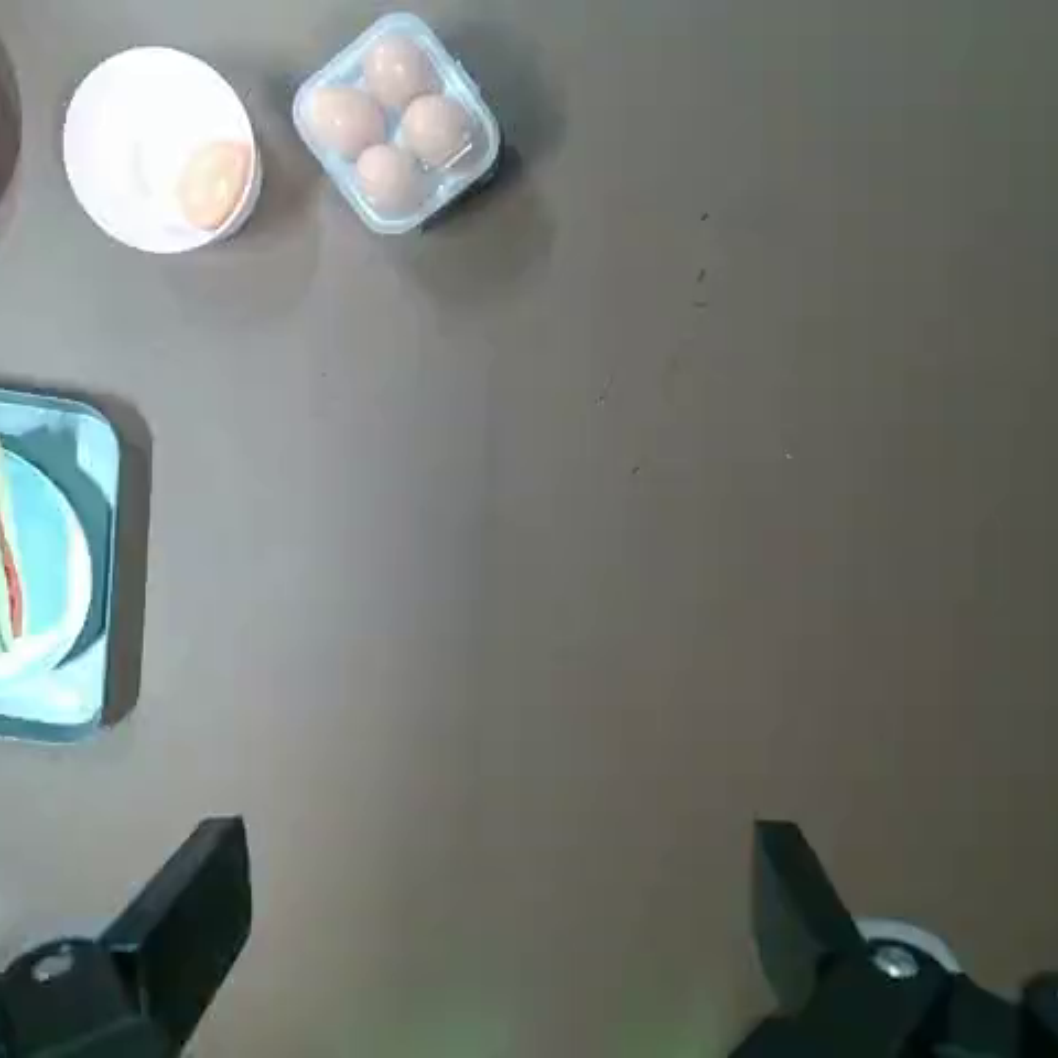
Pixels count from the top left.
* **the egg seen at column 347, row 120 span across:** 4.2 centimeters
